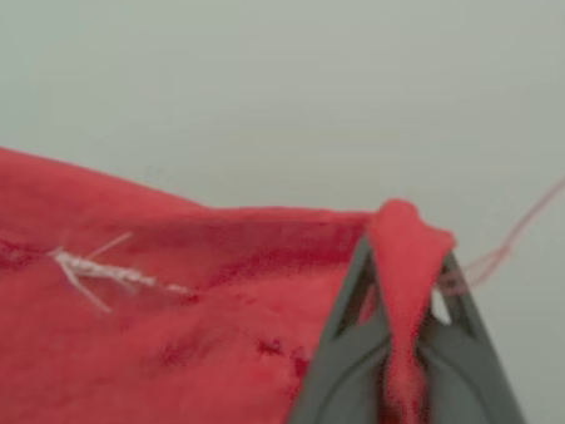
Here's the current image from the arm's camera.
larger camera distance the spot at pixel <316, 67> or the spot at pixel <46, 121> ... The spot at pixel <46, 121>
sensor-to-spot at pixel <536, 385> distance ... 58.2 centimeters
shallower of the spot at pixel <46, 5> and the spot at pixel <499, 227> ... The spot at pixel <499, 227>
